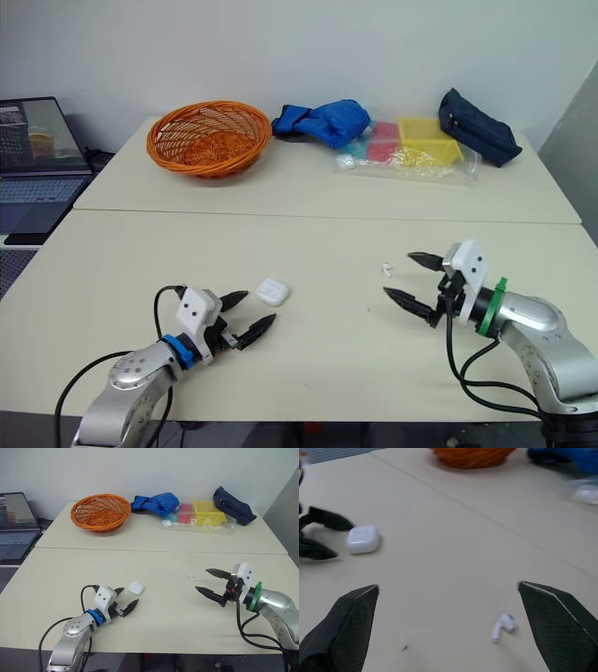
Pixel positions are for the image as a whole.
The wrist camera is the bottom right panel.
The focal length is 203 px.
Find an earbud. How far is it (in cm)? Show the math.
Location: (503, 625)
Edge pixels: (491, 635), (513, 619)
Span in the image = sqrt((513 - 491)^2 + (635 - 619)^2) = 27 px
Real span: about 2.5 cm
Depth = focal length * real span / span in the image = 203 * 2.5 / 27 = 18.8 cm
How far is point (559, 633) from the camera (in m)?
0.070
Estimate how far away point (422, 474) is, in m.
0.483
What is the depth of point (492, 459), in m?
0.481
